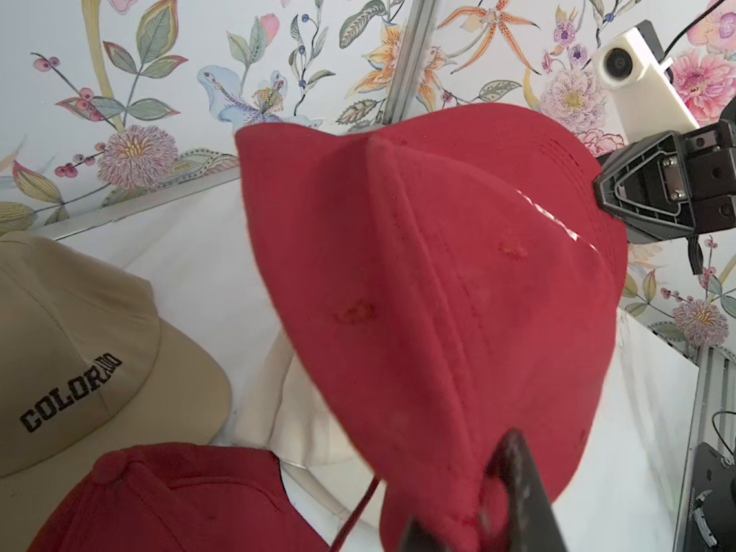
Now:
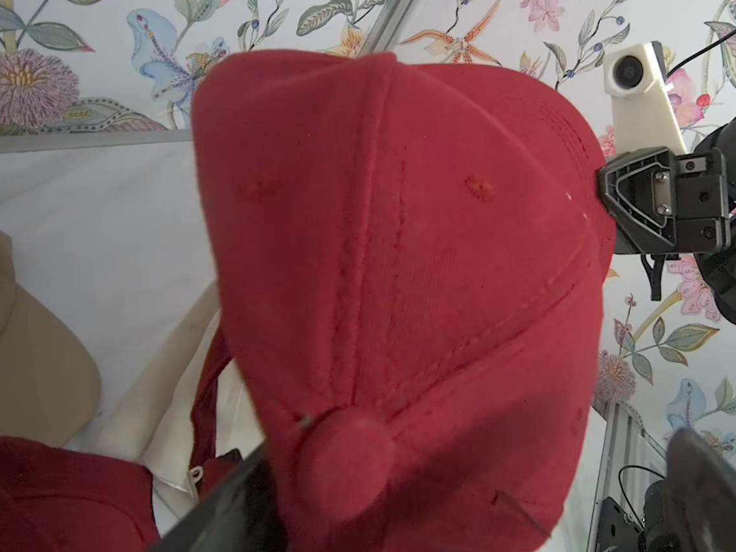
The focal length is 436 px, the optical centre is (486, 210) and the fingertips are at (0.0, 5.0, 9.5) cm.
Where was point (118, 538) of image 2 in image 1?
[255, 510]
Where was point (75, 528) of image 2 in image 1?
[220, 506]
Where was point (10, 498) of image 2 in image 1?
[170, 489]
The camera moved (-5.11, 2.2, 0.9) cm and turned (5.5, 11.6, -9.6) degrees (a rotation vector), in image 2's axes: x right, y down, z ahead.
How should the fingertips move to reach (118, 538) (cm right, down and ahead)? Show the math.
In image 1: (255, 510)
Lens distortion: small
Without the rotation = (255, 510) rotated by (-5.5, -11.6, 9.6) degrees = (34, 571)
Shift in x = 34 − 118 = -84 px
Pixels from centre = 34 − 486 = -452 px
Depth = (focal length × move right − pixels from centre × move ahead) ÷ shift = (436 × (-5.11) − (-452) × 0.9) ÷ (-84) = (-2227.96 − (-406.8)) ÷ (-84) = -1821.16 ÷ (-84) = 21.7 cm
Right of the camera ≈ -18.3 cm
Down from the camera ≈ 15.4 cm
Offset = (right, down, depth) − fingertips = (-18.3, 15.4, 21.7) − (0.0, 5.0, 9.5) = (-18.3, 10.4, 12.2) cm
Between the fingers? no
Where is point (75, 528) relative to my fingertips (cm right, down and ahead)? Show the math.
In image 1: (220, 506)
Lens distortion: small
Without the rotation = (220, 506) rotated by (-5.5, -11.6, 9.6) degrees = (-17, 565)
Shift in x = -17 − 75 = -92 px
Pixels from centre = -17 − 486 = -503 px
Depth = (focal length × move right − pixels from centre × move ahead) ÷ shift = (436 × (-5.11) − (-503) × 0.9) ÷ (-92) = (-2227.96 − (-452.7)) ÷ (-92) = -1775.26 ÷ (-92) = 19.3 cm
Right of the camera ≈ -18.2 cm
Down from the camera ≈ 13.2 cm
Offset = (right, down, depth) − fingertips = (-18.2, 13.2, 19.3) − (0.0, 5.0, 9.5) = (-18.2, 8.2, 9.8) cm
Between the fingers? no
